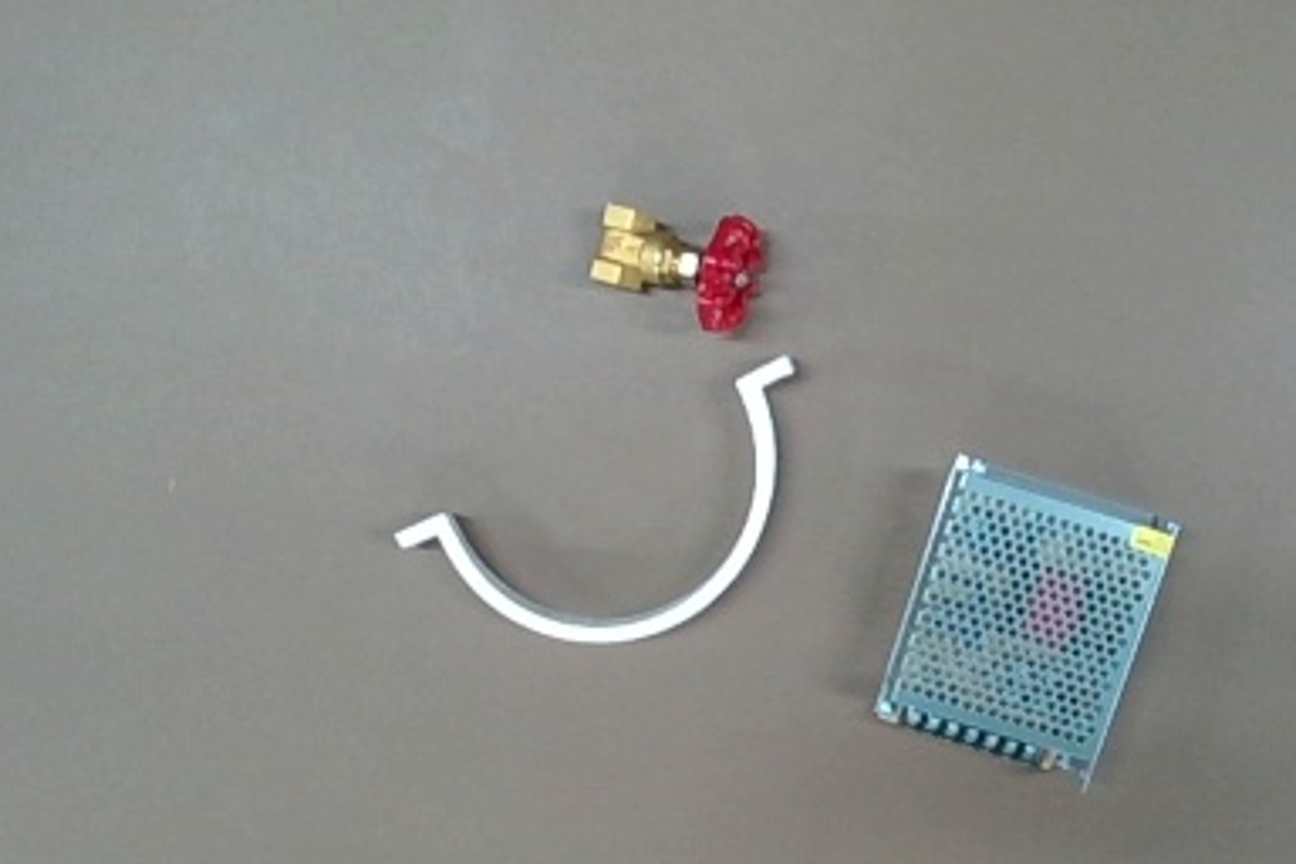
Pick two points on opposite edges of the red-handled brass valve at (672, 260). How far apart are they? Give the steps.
Real span ≈ 7.3 cm
Edge pixels: (601, 243), (758, 282)
Span in pixels = √((758 - 601)² + (282 - 243)²) = 162 px
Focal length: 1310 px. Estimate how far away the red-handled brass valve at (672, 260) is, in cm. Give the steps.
Depth = focal length × real span / span in pixels = 1310 × 7.3 / 162 = 59.0 cm
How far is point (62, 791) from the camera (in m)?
0.65
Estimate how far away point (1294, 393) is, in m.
0.60
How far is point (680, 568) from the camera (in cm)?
62.3
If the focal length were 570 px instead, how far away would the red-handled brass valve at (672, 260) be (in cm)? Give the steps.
Depth = focal length × real span / span in pixels = 570 × 7.3 / 162 = 25.7 cm
